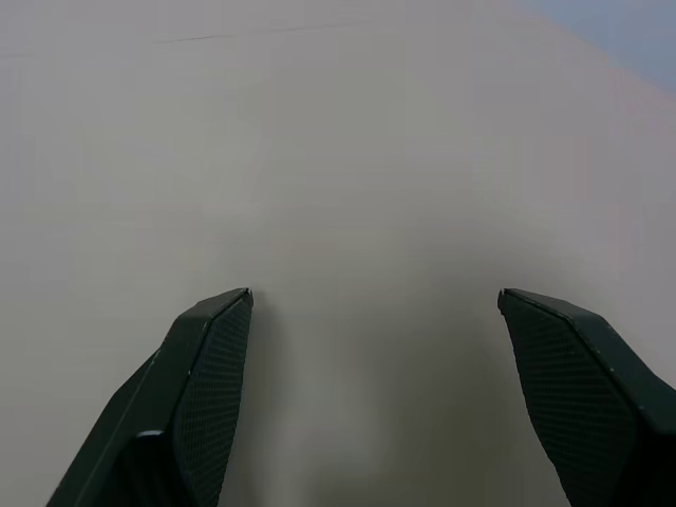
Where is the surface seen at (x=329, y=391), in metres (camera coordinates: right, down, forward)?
(-0.001, 0.031, 0.094)

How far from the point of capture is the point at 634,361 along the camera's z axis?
6.4 cm

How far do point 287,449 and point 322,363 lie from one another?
0.065ft

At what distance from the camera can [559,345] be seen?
7.4cm

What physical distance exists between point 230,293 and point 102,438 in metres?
0.037

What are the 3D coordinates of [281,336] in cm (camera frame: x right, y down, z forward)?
(-1.2, 2.0, 10.0)

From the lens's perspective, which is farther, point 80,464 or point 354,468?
point 354,468

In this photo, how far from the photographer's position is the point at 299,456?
8.6cm

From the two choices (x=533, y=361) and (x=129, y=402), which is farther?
(x=533, y=361)

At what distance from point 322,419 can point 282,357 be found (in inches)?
0.66

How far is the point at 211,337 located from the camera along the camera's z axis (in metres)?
0.071

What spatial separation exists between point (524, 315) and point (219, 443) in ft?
0.215

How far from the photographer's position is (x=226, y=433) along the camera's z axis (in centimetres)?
7.5

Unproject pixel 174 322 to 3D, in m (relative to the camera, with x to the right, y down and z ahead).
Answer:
(-0.028, 0.012, 0.072)

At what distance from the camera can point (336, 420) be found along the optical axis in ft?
0.297

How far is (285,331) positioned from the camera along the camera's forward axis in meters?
0.101

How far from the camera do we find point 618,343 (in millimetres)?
68

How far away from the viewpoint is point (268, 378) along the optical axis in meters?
0.094

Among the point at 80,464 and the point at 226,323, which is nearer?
the point at 80,464

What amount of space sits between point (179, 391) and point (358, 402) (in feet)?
0.149
